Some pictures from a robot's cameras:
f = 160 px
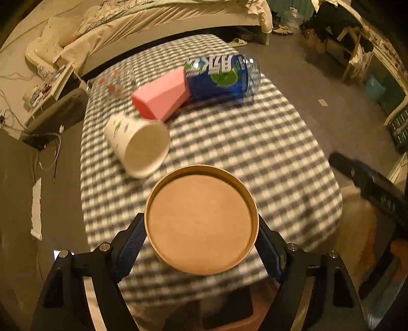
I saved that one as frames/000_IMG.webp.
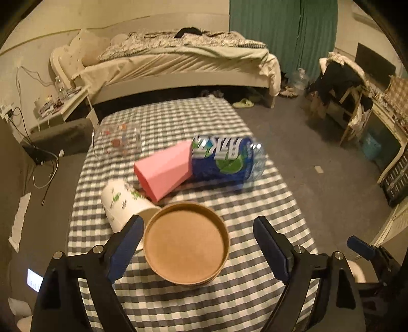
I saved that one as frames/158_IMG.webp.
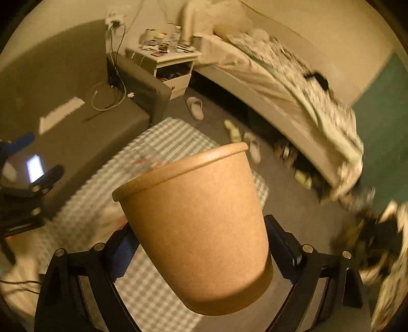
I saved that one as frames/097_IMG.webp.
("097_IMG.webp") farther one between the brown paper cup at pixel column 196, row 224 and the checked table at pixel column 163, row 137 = The checked table.
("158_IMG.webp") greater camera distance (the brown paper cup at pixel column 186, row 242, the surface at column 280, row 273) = The brown paper cup at pixel column 186, row 242.
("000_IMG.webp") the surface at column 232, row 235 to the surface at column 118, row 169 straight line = 19.7cm.
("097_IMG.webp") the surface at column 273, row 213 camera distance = 105.2cm.
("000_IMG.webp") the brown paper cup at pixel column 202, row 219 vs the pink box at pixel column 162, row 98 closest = The brown paper cup.
